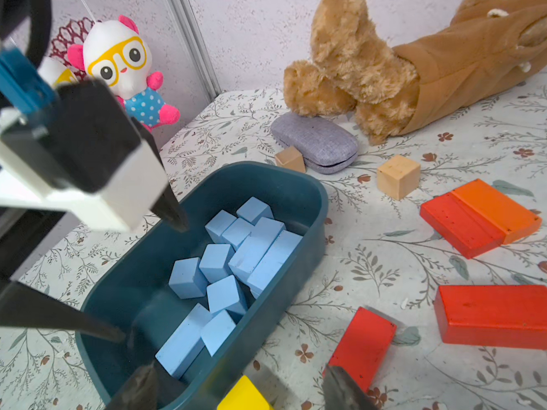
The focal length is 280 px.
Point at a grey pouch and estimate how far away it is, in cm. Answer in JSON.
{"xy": [322, 141], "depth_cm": 35.3}
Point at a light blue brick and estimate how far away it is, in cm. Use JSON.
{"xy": [186, 280], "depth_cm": 29.1}
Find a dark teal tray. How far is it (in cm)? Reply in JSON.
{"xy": [131, 298], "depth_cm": 30.5}
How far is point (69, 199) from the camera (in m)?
0.107
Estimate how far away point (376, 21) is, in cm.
45.3
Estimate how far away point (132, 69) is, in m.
0.511
